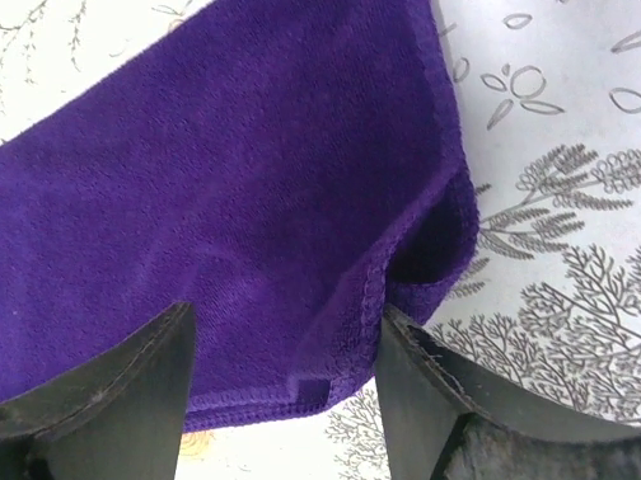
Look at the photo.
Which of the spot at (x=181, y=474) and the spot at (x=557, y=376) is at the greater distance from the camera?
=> the spot at (x=181, y=474)
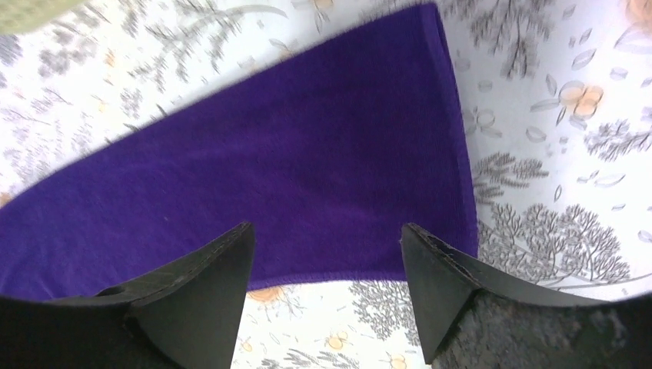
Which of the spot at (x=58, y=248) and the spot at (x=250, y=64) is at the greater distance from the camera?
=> the spot at (x=58, y=248)
